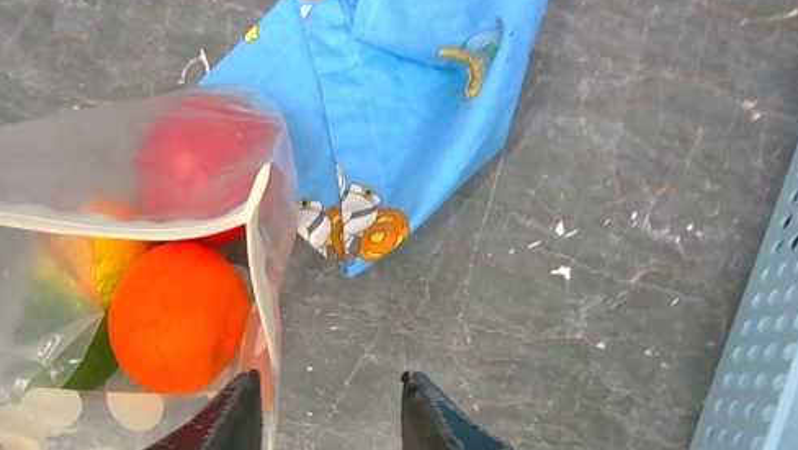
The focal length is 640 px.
1. Is the blue cloth at pixel <394, 48> sitting left or right of the orange fruit at pixel <180, 306> in the photo?
A. right B. left
A
2. On the screen, to get to the blue cloth at pixel <394, 48>, which vertical direction does the orange fruit at pixel <180, 306> need to take?
A. down B. up
B
